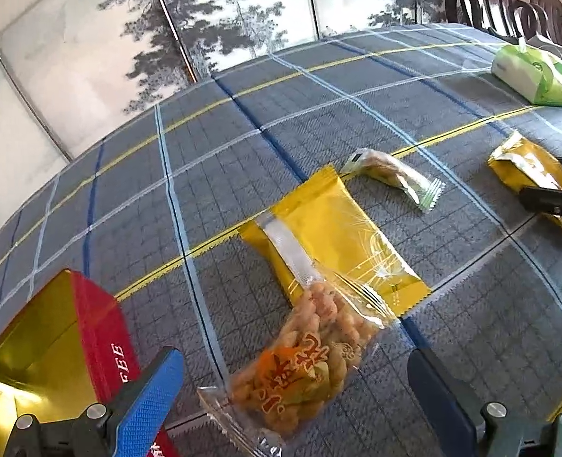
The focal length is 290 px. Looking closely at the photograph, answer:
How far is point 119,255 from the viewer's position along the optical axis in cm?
22.3

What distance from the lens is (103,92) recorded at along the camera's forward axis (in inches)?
27.67

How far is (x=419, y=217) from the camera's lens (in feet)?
0.589

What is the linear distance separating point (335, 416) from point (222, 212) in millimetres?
162

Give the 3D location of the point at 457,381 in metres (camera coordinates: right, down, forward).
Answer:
(0.055, 0.046, 0.069)

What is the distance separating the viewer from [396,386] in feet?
0.395

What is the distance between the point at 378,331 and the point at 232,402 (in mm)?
77

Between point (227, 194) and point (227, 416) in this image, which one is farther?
point (227, 194)

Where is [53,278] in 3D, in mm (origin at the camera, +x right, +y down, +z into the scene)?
(-160, 28, 156)

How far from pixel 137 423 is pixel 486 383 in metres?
0.158

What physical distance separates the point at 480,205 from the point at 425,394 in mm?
155

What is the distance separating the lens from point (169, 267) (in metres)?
0.201

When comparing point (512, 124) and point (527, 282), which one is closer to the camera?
point (527, 282)

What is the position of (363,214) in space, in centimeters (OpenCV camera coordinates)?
(4.8, -0.9, 16.5)

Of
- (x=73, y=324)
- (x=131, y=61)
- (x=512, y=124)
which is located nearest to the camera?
(x=73, y=324)

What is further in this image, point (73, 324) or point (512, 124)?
point (512, 124)

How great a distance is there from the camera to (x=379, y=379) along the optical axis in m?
0.125

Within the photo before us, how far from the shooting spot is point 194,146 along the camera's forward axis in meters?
0.295

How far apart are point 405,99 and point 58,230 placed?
1.395ft

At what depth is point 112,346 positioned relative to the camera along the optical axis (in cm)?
14.3

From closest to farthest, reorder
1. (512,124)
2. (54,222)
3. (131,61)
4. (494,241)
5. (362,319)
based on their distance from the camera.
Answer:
(362,319) → (494,241) → (512,124) → (54,222) → (131,61)

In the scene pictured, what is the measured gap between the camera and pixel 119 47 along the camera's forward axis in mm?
628

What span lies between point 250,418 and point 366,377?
2.39 inches
